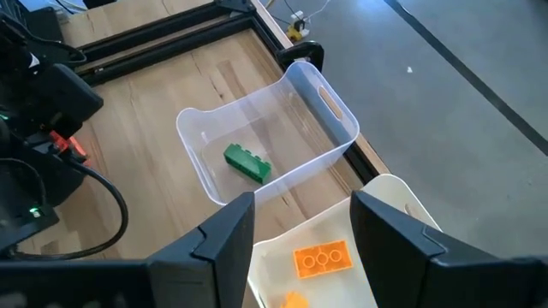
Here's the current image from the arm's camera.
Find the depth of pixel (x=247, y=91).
45.3 cm.

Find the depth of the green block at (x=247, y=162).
36.2 cm.

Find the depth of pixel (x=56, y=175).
28.3 cm.

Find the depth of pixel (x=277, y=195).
38.0 cm.

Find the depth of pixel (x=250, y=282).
26.4 cm.

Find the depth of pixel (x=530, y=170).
132.2 cm.

